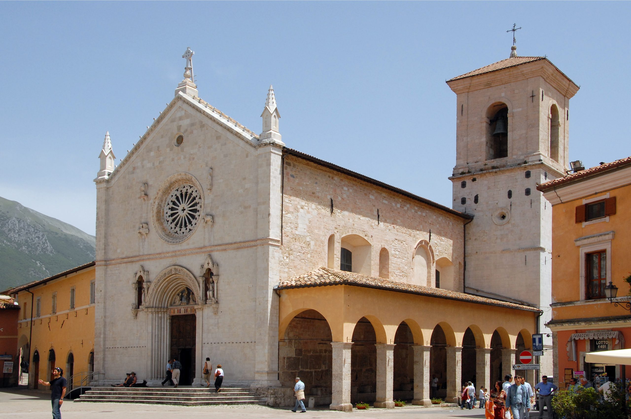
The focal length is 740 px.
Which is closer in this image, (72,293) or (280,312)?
(280,312)

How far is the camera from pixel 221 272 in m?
28.2

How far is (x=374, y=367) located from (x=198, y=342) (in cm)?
811

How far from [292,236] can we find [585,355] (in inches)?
498

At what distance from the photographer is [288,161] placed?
28.1m

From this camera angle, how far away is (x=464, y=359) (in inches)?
1462

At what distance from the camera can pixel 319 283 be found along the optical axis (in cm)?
2552

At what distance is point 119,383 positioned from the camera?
100 ft

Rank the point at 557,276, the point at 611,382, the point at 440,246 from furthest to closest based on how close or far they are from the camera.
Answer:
1. the point at 440,246
2. the point at 557,276
3. the point at 611,382

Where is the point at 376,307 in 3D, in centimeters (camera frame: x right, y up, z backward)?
(221, -355, -2672)

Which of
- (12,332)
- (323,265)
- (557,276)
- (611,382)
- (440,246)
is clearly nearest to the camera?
(611,382)

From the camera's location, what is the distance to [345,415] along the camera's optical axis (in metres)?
23.4

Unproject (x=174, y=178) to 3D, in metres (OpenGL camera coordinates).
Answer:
(-5.89, 1.31, -30.72)

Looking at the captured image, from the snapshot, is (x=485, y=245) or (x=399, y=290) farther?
(x=485, y=245)

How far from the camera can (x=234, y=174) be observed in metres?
28.5

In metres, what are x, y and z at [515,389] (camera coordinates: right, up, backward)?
(5.19, -4.68, -19.09)

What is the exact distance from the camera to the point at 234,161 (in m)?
28.6

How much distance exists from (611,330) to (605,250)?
2.53 m

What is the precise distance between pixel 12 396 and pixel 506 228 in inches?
987

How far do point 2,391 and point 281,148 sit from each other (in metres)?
21.8

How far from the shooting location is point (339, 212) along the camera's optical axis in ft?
98.7

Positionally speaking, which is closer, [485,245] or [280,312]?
[280,312]

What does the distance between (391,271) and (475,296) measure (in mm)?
5974
